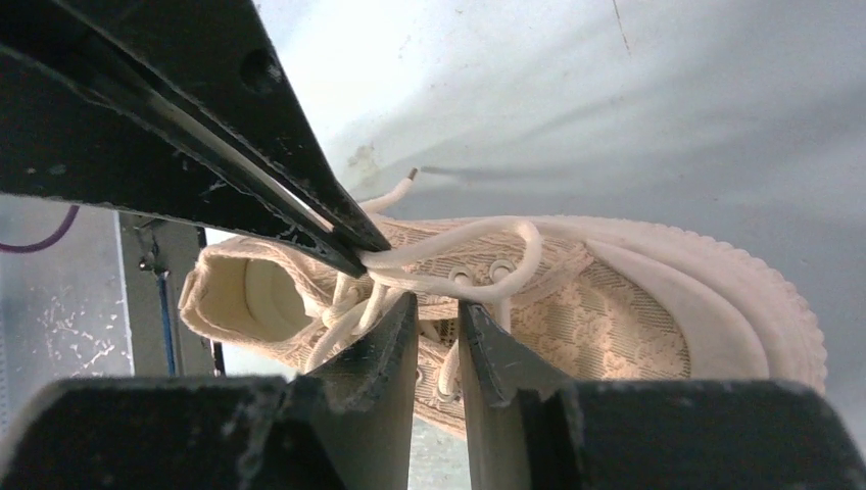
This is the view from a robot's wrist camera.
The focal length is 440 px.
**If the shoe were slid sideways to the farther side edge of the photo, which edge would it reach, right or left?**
left

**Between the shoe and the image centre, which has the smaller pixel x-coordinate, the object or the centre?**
the centre

